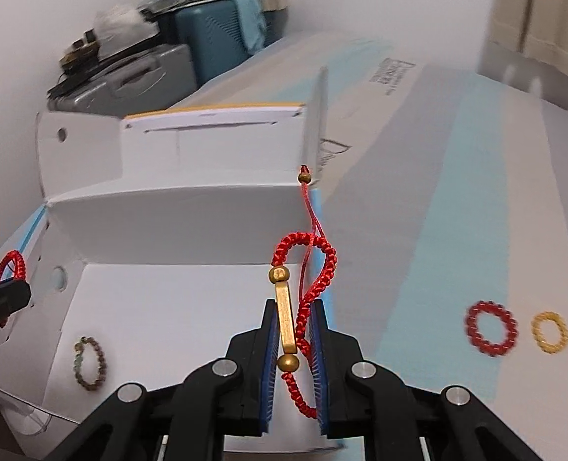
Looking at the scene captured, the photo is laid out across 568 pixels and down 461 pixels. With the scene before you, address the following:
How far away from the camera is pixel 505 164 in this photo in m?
0.525

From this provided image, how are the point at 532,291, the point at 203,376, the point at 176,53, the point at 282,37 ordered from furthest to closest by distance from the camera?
the point at 282,37
the point at 176,53
the point at 532,291
the point at 203,376

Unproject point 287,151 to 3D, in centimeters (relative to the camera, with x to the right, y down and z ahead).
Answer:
(0.5, -13.4, 50.7)

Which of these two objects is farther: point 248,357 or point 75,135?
point 75,135

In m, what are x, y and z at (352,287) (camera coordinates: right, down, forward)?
(0.080, 0.066, 0.348)

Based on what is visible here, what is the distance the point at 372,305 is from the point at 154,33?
3.084 feet

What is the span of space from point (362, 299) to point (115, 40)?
3.009 ft

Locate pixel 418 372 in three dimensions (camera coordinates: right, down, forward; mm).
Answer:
(137, 146, 268)

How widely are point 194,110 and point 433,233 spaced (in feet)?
1.437

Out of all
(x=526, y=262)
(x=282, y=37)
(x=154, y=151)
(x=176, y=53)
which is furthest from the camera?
(x=282, y=37)

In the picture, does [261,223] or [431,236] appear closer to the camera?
[261,223]

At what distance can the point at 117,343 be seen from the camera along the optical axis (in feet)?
0.989

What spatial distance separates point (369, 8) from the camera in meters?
0.908

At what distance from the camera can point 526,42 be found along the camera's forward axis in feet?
1.978

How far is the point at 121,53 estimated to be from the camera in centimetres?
71.3

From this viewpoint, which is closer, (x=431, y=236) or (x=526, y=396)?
(x=526, y=396)

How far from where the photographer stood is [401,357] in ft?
0.925

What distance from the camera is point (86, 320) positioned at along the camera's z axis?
1.052 feet

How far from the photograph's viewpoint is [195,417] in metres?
0.056

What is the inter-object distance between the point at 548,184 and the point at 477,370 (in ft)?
1.654

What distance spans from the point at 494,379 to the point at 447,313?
3.98 inches

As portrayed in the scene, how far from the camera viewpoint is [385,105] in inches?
27.70

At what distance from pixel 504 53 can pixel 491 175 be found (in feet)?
2.324
